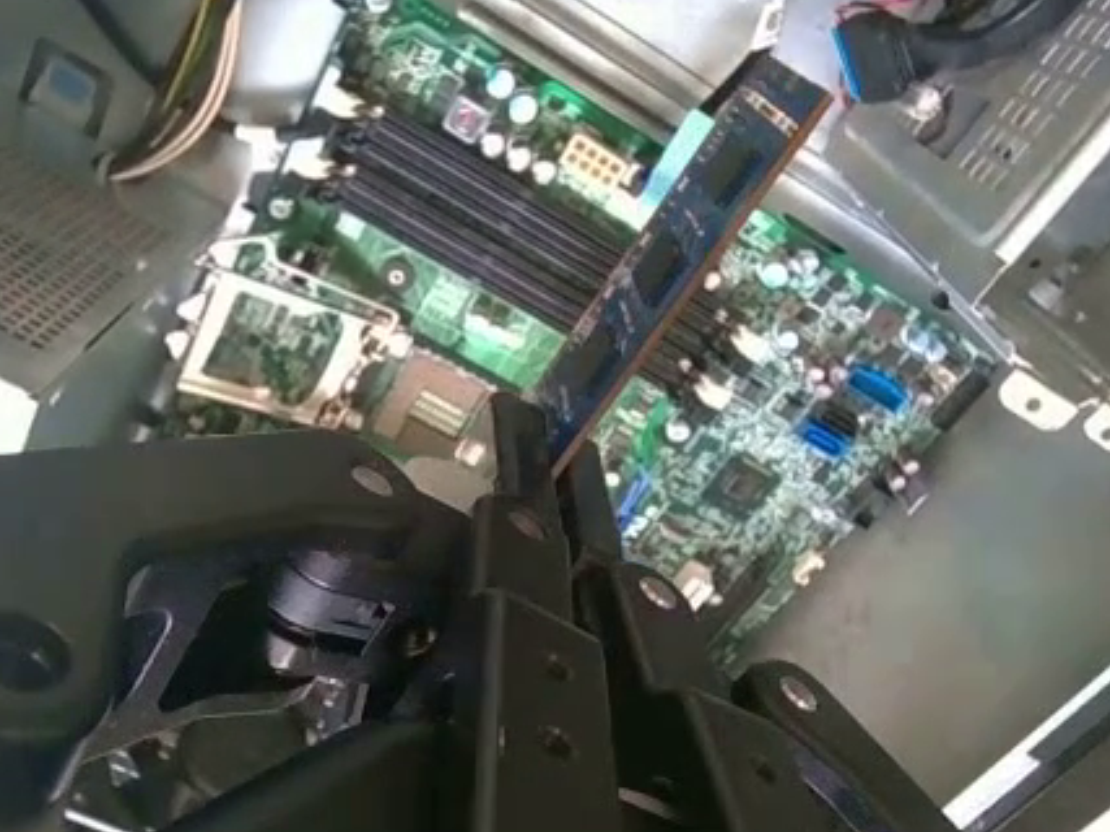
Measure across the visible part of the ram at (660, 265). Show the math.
True size ≈ 5.7 cm
Opposite edges: (550, 420), (798, 72)
Size in pixels = √((798 − 550)² + (420 − 72)²) = 427 px
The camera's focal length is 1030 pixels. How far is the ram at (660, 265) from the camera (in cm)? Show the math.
Distance = focal length × true size / size in pixels = 1030 × 5.7 / 427 = 13.7 cm
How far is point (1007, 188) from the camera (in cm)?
21.6
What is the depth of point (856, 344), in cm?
35.0
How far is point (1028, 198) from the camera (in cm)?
20.6
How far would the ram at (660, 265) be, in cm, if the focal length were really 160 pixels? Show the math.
Distance = focal length × true size / size in pixels = 160 × 5.7 / 427 = 2.1 cm
